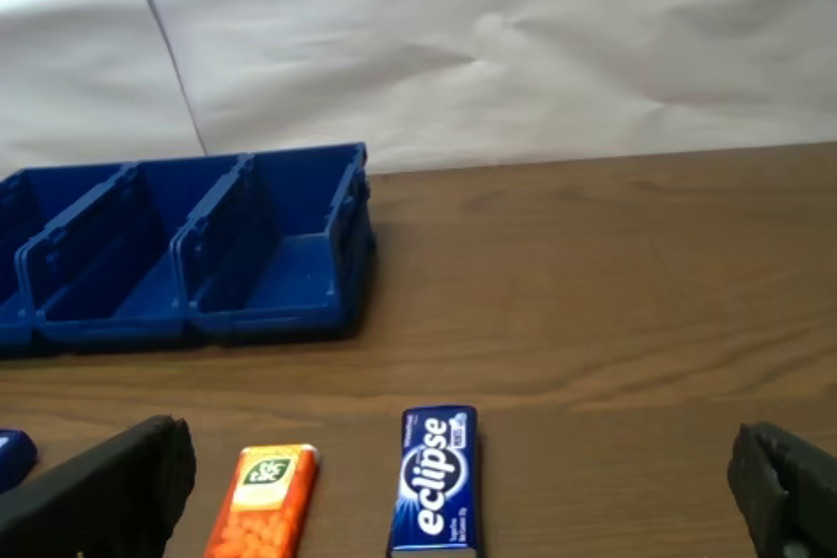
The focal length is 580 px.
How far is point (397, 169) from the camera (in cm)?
61.9
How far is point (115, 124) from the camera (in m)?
0.573
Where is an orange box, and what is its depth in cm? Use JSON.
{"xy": [255, 532], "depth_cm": 25.2}
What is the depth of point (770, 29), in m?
0.546
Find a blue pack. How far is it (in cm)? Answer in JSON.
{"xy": [437, 495], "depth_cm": 25.8}
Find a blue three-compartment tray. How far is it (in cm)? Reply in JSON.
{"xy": [99, 273], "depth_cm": 41.3}
